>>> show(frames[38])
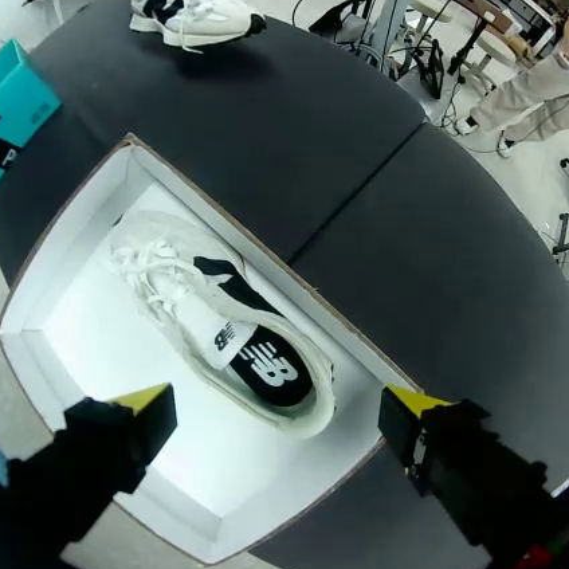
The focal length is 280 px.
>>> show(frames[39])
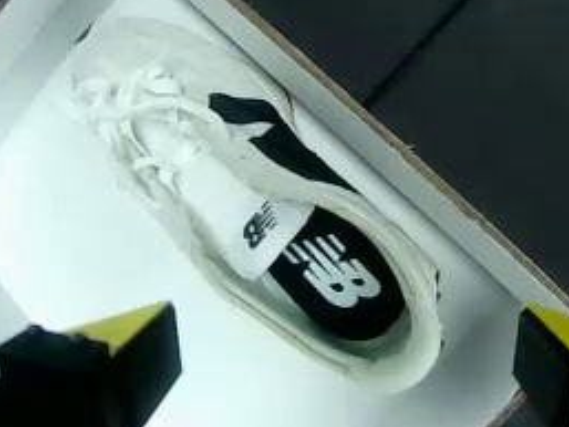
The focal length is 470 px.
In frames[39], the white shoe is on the left.
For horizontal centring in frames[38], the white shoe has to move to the right.
